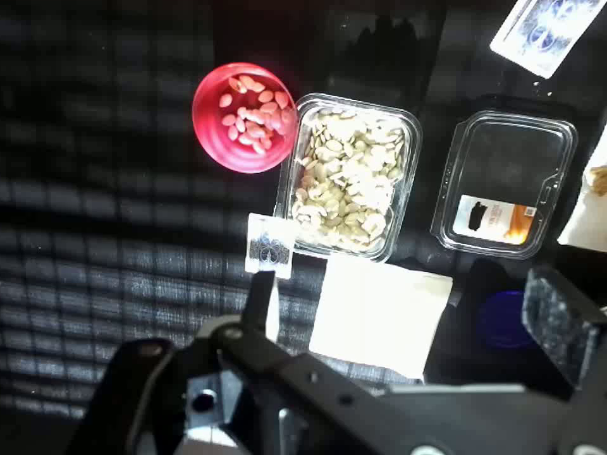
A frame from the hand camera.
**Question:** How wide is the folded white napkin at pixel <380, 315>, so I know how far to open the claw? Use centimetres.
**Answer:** 16.8

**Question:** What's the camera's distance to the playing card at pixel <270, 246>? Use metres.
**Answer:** 0.636

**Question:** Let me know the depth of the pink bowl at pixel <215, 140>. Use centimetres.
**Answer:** 56.4

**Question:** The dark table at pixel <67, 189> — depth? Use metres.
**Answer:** 0.643

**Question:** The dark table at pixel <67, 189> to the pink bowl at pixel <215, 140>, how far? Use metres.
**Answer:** 0.242

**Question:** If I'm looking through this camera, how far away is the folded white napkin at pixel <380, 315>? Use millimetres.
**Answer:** 655

